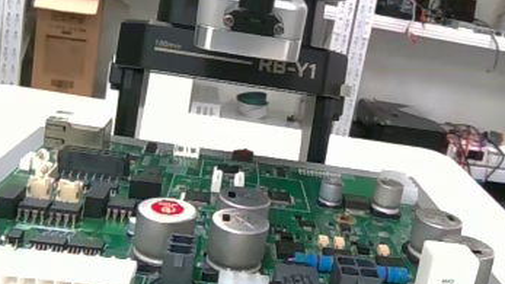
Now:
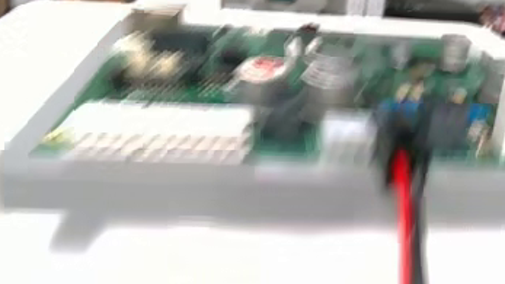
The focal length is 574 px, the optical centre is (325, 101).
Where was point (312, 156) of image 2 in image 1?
out of view
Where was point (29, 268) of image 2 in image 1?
out of view
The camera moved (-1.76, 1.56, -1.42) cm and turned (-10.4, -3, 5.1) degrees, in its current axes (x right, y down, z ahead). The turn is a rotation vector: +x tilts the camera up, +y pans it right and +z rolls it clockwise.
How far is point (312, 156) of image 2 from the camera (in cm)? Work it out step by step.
Same point in image 1: out of view, so can't triangulate
Depth by eye ≈ 18.2 cm
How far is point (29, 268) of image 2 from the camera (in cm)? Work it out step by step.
Same point in image 1: out of view, so can't triangulate
Depth by eye ≈ 32.9 cm
